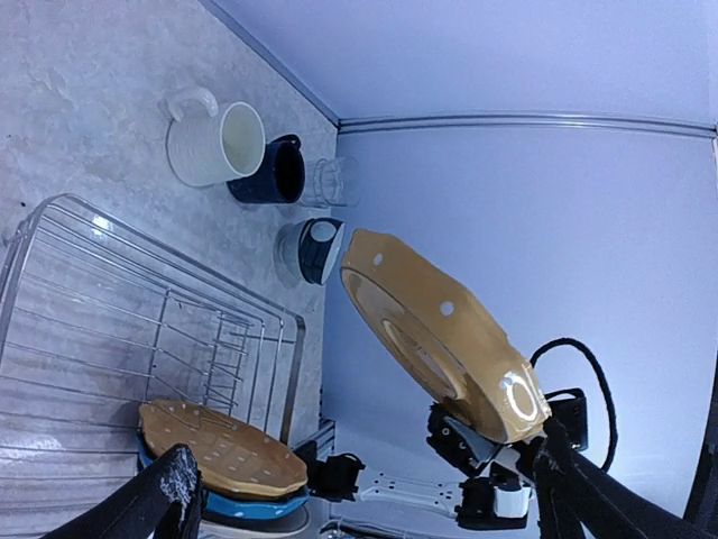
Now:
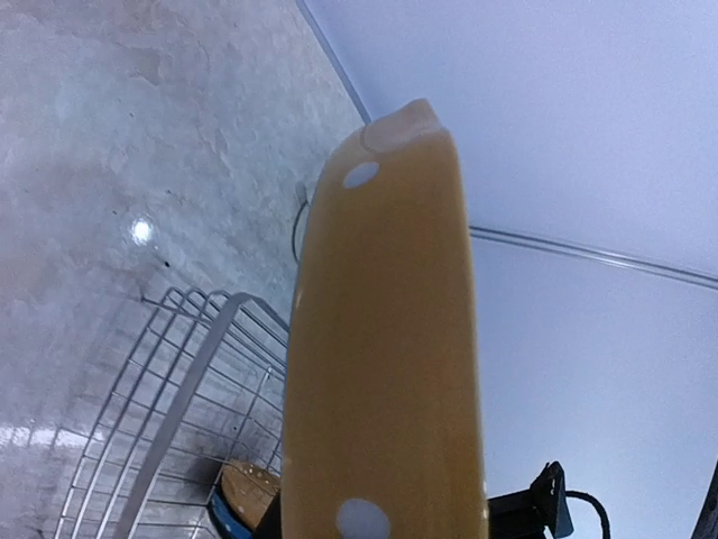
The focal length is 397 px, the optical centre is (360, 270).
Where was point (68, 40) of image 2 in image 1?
out of view
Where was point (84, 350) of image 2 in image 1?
out of view
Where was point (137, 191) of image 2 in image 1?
out of view
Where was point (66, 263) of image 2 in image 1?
out of view
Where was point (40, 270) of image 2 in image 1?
out of view
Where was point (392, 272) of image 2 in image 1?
moved
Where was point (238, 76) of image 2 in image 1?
[63, 16]
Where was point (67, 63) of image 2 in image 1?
out of view
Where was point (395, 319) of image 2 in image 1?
moved
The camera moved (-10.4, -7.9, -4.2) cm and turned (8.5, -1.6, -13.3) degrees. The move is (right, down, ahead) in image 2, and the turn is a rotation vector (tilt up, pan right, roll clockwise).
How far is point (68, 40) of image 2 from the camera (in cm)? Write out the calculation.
Same point in image 1: out of view, so can't triangulate
Estimated depth ≈ 18.3 cm
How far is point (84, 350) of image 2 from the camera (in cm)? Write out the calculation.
Same point in image 1: out of view, so can't triangulate
Estimated depth ≈ 25.1 cm
